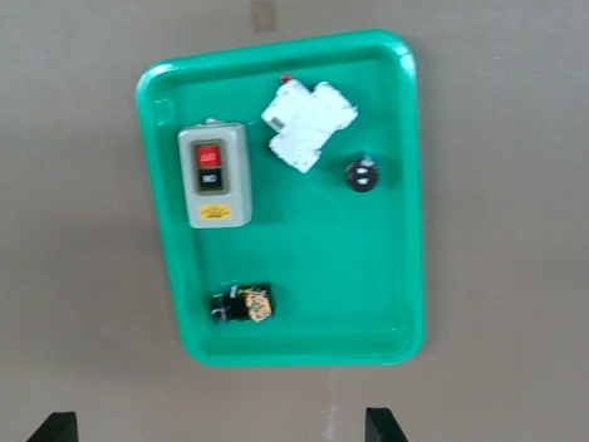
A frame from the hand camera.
distance gripper fingertips→the green tray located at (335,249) in inches? Number only.
Answer: 14.2
What offset, measured in the gripper's frame, separates the fingertips from the switch box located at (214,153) in inches?
Answer: left: 1.1, up: 4.4, forward: 11.8
